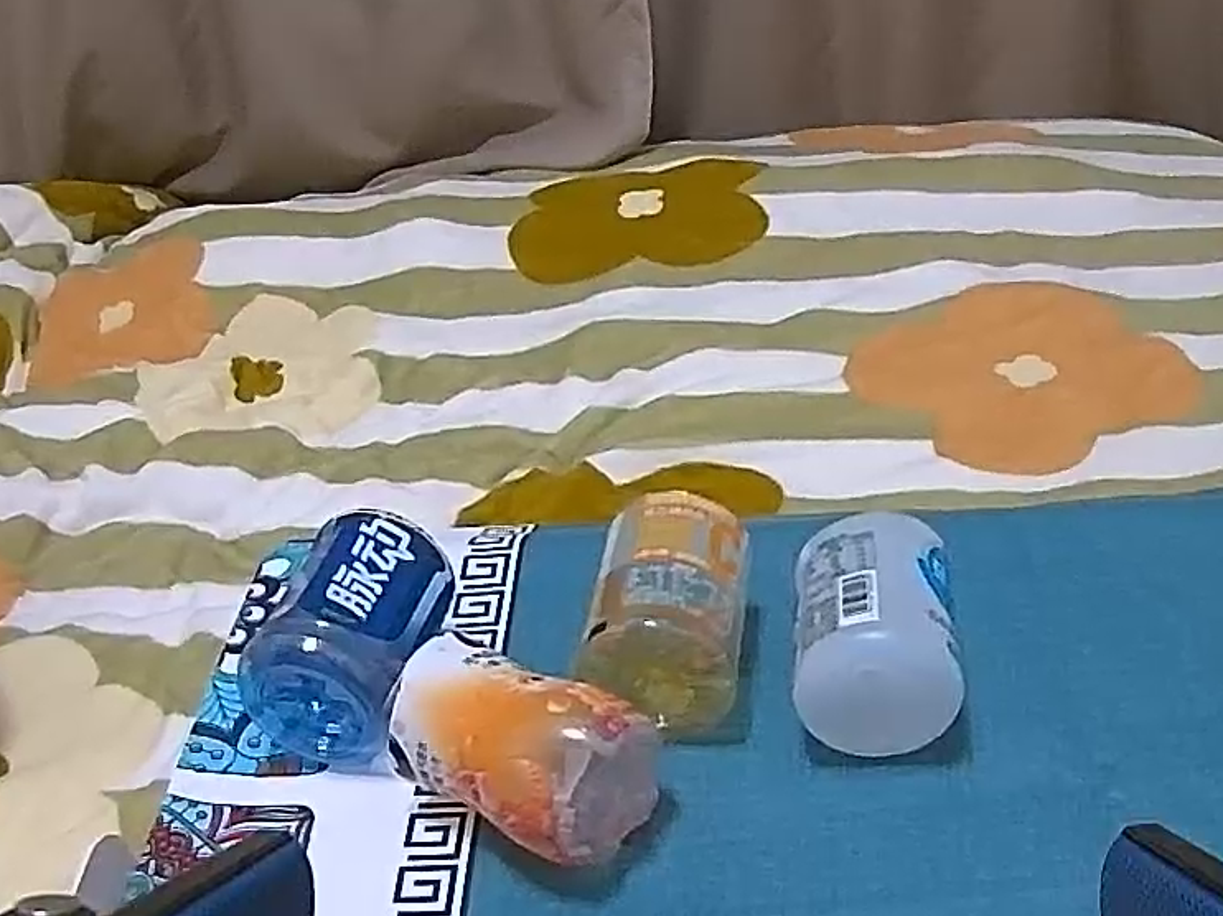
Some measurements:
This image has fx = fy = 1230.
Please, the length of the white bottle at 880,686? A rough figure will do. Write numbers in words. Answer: Nine centimetres.
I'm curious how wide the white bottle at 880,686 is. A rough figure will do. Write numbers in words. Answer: Five centimetres.
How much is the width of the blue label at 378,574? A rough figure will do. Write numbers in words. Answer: Six centimetres.
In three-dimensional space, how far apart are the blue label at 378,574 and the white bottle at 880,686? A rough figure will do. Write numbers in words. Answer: Nineteen centimetres.
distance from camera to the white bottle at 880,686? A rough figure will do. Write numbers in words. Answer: Forty-one centimetres.
